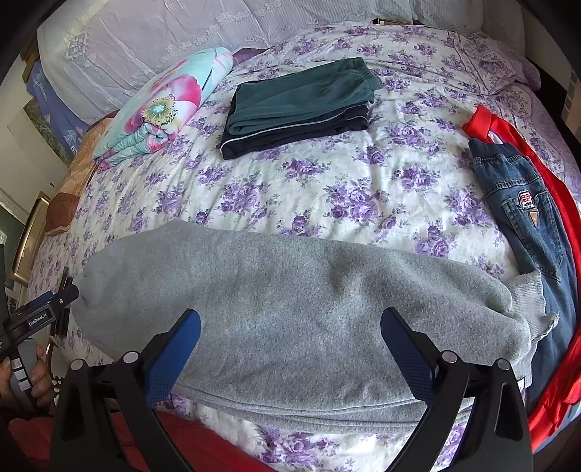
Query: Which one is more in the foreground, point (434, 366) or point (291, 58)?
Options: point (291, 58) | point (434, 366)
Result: point (434, 366)
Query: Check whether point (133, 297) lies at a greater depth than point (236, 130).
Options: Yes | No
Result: No
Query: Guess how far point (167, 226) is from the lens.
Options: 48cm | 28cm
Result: 28cm
